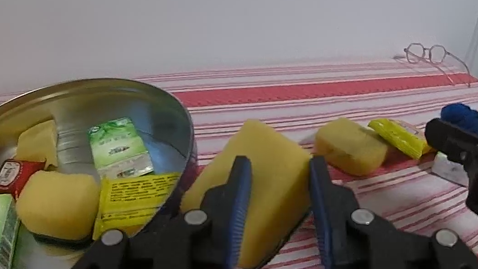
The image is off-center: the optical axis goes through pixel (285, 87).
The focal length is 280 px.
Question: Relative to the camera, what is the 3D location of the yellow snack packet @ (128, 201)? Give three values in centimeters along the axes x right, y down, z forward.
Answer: [-10.9, 7.7, 17.1]

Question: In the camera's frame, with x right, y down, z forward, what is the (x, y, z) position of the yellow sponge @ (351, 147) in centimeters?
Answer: [7.0, 5.1, 26.1]

